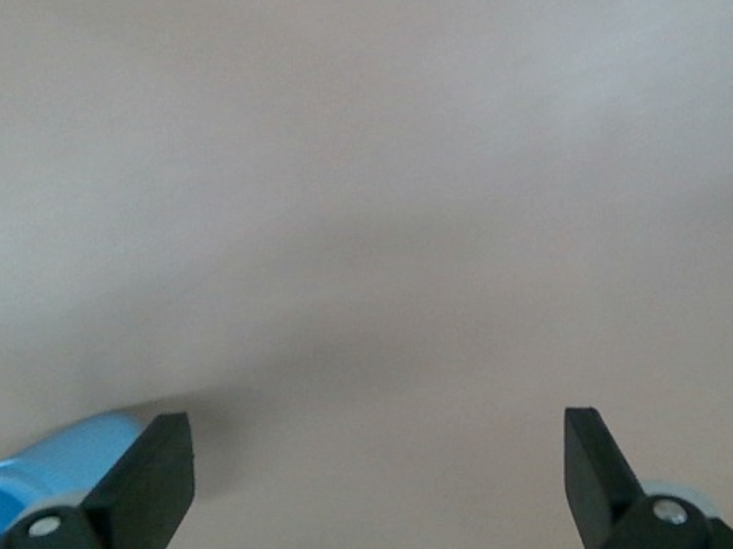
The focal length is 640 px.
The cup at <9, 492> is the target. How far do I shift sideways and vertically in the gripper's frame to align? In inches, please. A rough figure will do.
left 10, down 6
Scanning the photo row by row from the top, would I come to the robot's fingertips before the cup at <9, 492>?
yes
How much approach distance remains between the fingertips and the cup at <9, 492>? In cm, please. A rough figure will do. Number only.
23
